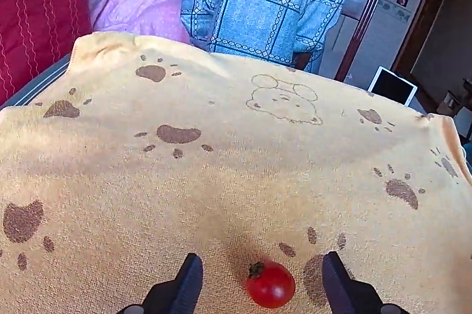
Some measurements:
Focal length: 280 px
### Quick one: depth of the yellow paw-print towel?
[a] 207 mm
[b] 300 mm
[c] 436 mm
a

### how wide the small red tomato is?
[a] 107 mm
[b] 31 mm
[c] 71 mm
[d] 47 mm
b

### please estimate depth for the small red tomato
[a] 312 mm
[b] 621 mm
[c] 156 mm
c

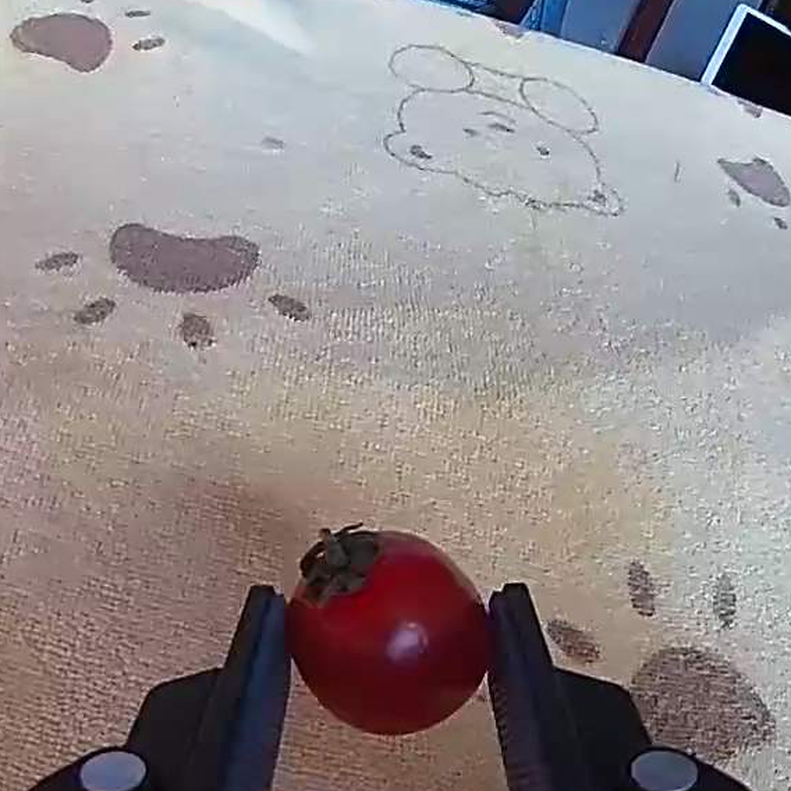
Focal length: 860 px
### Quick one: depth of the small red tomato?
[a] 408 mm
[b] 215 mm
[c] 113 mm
c

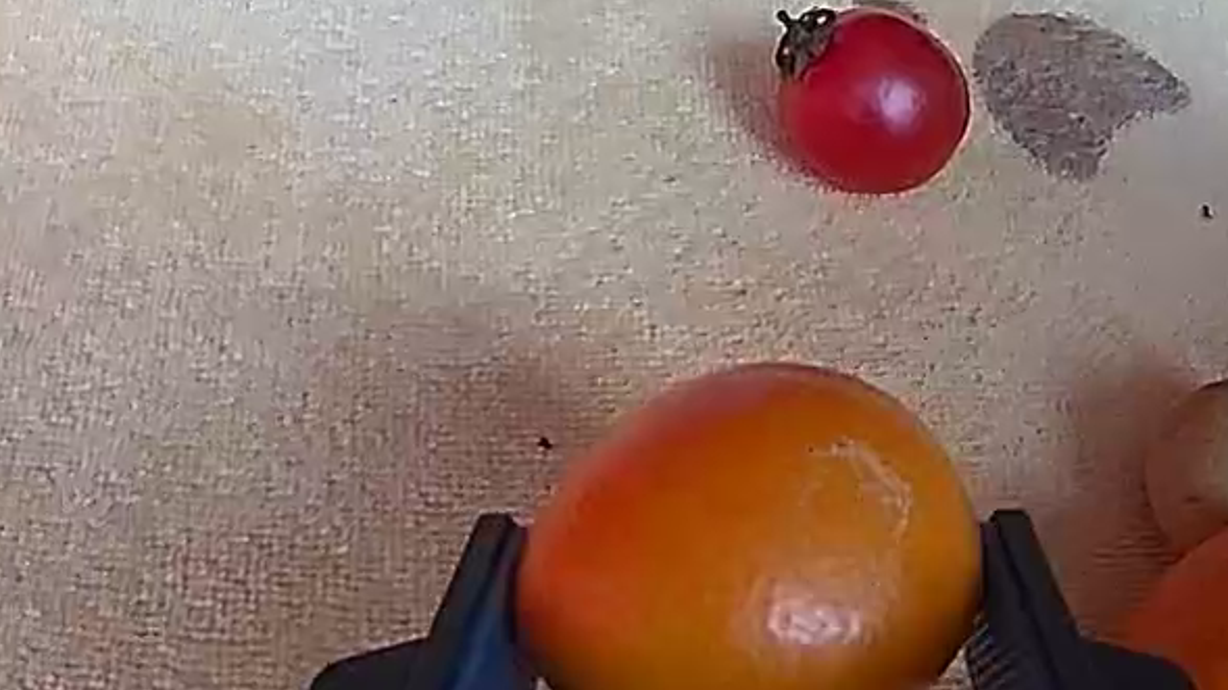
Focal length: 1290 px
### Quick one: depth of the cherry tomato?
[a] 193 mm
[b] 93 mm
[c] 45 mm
a

